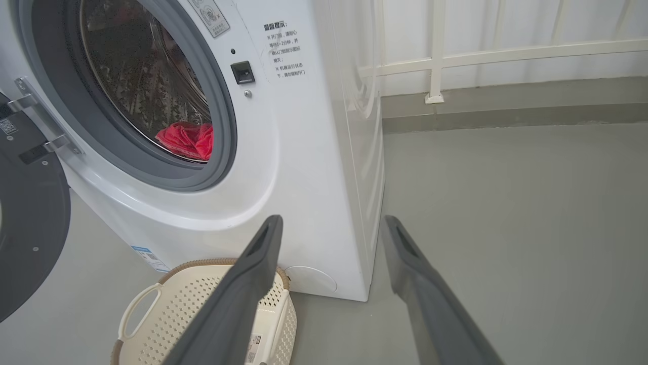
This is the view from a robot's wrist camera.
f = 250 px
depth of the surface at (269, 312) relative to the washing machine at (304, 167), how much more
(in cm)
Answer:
20.9 centimeters
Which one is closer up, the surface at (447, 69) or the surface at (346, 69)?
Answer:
the surface at (346, 69)
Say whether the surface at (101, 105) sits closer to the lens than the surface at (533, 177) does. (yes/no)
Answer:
yes
